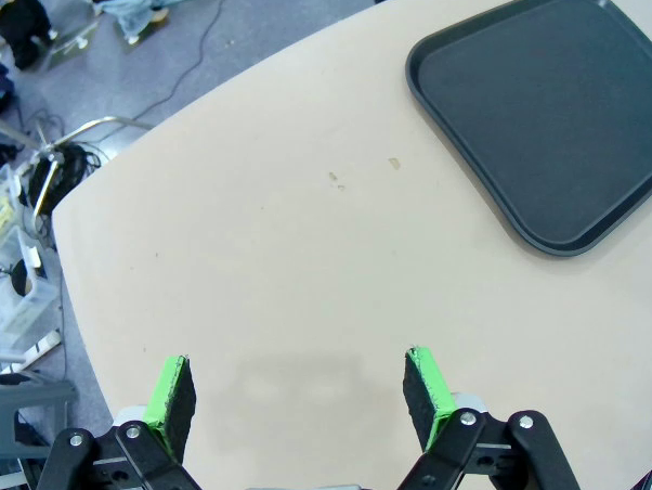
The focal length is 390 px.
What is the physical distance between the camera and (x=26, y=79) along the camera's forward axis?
1.77 metres

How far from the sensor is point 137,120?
1486mm

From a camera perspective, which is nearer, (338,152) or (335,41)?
(338,152)

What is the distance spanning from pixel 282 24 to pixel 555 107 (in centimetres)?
143.5

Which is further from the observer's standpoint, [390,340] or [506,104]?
[506,104]

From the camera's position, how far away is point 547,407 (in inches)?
10.75

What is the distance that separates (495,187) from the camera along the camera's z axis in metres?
0.32

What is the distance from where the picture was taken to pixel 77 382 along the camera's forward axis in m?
1.27

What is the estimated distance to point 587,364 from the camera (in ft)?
0.90

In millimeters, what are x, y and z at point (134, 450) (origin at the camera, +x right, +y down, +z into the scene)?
(-47, 50, 79)

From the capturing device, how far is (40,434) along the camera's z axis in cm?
124.0

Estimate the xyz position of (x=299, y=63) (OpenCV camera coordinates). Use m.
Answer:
(-0.028, -0.193, 0.387)

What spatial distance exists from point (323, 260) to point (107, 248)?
9.16 inches

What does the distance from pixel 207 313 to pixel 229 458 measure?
0.435ft

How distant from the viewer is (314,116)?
0.37m

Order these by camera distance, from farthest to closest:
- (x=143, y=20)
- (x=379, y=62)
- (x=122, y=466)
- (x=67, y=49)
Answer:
1. (x=67, y=49)
2. (x=143, y=20)
3. (x=379, y=62)
4. (x=122, y=466)

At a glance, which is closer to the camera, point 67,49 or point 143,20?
point 143,20

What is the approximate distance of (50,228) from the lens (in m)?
1.43

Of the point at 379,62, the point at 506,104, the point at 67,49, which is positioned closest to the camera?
the point at 506,104

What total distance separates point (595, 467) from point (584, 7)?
51.1 centimetres

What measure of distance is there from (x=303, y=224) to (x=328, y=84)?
0.15 metres

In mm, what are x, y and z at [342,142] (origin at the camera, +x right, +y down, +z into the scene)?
(16, -95, 357)

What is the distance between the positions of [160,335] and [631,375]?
1.446 ft
